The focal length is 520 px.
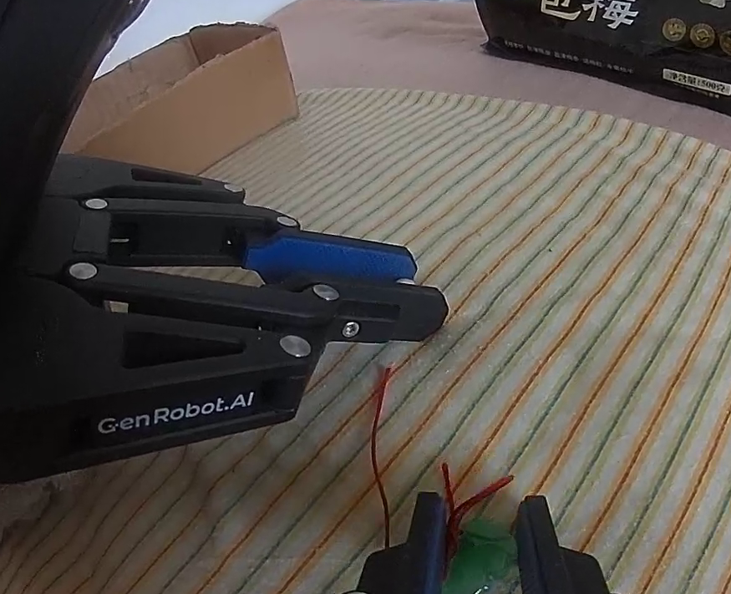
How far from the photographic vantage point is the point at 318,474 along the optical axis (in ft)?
0.451

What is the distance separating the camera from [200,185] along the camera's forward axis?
167 millimetres

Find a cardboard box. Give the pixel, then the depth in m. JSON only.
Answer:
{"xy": [201, 80], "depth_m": 0.270}

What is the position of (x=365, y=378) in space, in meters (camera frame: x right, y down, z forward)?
(0.000, 0.025, 0.158)

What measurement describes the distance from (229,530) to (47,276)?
3.29 inches

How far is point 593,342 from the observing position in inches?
5.76

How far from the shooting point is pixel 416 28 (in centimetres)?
47.5

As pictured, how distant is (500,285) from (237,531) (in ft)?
0.384

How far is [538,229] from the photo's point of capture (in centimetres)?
19.4

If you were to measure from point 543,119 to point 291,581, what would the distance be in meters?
0.252

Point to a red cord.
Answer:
(452, 520)

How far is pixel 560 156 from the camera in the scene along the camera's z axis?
0.230 m

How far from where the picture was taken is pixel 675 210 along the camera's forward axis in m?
0.185

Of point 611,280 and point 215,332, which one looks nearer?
point 215,332

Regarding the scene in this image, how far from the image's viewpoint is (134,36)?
52.3 centimetres

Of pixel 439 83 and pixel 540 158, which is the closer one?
pixel 540 158

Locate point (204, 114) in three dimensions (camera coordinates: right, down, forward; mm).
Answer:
(-99, -110, 283)

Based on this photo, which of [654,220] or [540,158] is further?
[540,158]

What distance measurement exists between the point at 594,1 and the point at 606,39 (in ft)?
0.101
